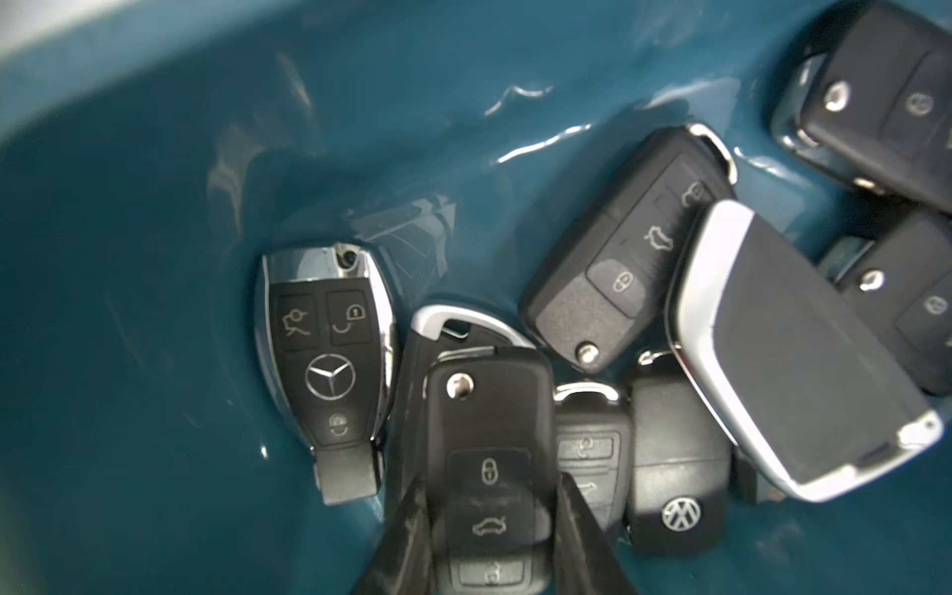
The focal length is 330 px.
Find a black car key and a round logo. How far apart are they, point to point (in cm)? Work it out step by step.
Black car key: pixel (325, 329), depth: about 8.5 cm
Round logo: pixel (328, 375), depth: about 8.8 cm
Gap across the image: about 1.1 cm
Depth gap = 8.8 - 8.5 = 0.3 cm
Total distance = sqrt(gap across the image^2 + depth gap^2) = sqrt(1.1^2 + 0.3^2) = 1.1 cm
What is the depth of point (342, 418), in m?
0.09
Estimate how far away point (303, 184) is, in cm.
7.7
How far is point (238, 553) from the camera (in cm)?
7.4
